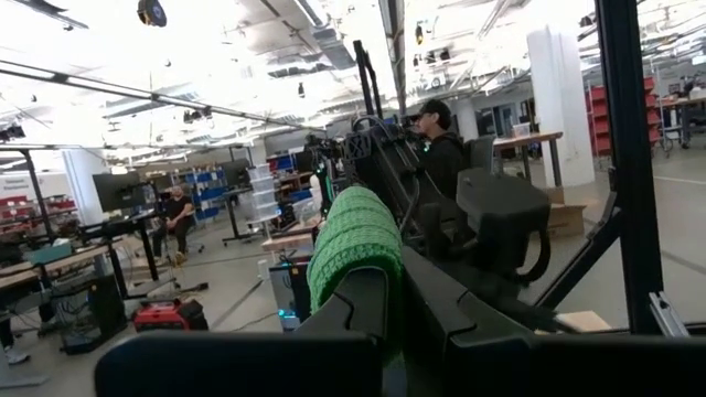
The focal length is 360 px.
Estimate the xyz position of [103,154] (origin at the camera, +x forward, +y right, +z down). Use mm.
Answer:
(4645, -3311, -613)

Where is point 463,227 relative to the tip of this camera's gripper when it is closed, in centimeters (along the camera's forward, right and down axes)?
(16.6, 7.4, 0.1)

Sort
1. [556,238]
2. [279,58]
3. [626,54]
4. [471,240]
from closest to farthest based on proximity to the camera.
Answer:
1. [471,240]
2. [626,54]
3. [556,238]
4. [279,58]

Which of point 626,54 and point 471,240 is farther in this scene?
point 626,54

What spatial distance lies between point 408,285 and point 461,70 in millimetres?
5559

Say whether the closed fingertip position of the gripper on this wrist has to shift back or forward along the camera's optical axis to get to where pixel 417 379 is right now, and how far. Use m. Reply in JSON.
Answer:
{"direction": "back", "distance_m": 0.028}

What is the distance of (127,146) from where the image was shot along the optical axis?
484.1 cm

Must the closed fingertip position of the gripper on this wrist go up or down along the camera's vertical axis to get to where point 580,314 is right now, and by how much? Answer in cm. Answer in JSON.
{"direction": "down", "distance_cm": 20.1}

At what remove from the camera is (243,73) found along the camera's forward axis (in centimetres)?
507.3

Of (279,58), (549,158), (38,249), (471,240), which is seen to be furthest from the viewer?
(279,58)

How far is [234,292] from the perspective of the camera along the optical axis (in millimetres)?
3601

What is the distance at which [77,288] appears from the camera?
9.993 feet

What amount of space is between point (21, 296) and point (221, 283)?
164.3 centimetres

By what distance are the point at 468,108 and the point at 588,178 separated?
71.15 inches

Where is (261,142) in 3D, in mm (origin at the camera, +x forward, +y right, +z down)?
(5254, -1372, -865)

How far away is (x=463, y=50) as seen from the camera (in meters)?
5.031

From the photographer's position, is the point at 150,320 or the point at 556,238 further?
the point at 556,238

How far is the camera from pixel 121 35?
141.34 inches

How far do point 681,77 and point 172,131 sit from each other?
22.741 feet

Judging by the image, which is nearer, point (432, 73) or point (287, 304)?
point (287, 304)

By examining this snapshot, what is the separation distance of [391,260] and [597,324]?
0.718 meters

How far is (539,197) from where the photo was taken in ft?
0.849

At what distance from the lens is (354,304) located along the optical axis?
0.068 metres

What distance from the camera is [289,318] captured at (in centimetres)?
252.1

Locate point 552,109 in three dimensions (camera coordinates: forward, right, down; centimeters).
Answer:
(422.6, 234.6, -109.6)

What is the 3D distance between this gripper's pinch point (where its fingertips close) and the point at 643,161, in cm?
52.7

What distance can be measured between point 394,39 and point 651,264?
11.852 ft
